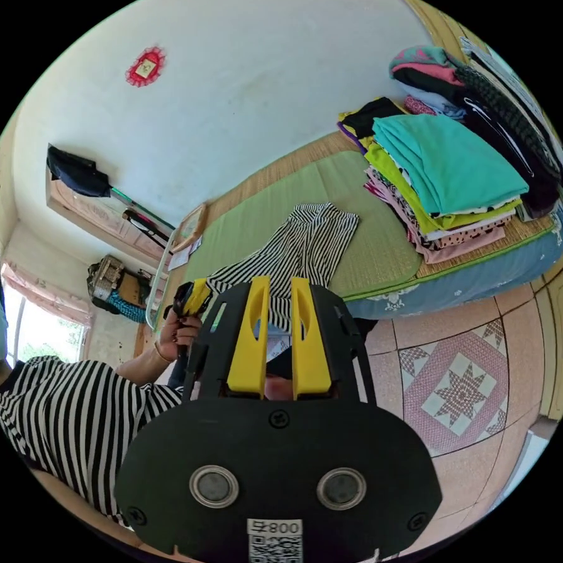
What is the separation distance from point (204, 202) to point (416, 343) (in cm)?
166.5

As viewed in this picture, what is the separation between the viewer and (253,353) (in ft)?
0.229

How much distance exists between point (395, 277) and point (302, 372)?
0.420 meters

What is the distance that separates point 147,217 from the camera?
126.7cm

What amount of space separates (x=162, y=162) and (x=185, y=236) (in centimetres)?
57.3

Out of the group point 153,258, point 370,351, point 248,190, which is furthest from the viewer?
point 153,258

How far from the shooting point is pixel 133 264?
6.401ft

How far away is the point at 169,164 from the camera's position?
91.1 centimetres

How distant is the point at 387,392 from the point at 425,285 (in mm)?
638

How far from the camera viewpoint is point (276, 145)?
2.891 feet

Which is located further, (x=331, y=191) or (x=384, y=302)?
(x=331, y=191)

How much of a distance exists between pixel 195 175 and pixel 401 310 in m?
1.381

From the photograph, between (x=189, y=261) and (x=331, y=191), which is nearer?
(x=331, y=191)

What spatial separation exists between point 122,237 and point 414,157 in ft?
8.395

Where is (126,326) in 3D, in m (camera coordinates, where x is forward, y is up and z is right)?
(2.261, -0.773, -2.655)

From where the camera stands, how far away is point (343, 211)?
0.554 metres

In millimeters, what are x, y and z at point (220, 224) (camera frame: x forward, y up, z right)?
(1018, 354, -375)

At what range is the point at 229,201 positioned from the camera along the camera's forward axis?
108.6 centimetres

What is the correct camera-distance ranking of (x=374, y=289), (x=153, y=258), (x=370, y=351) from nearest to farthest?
(x=374, y=289), (x=370, y=351), (x=153, y=258)

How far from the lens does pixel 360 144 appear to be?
0.568 metres

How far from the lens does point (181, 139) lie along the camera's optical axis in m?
0.772

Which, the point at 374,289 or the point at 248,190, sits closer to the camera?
the point at 374,289

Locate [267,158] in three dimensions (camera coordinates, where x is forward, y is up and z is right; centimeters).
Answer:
(95.8, 77.8, -8.4)
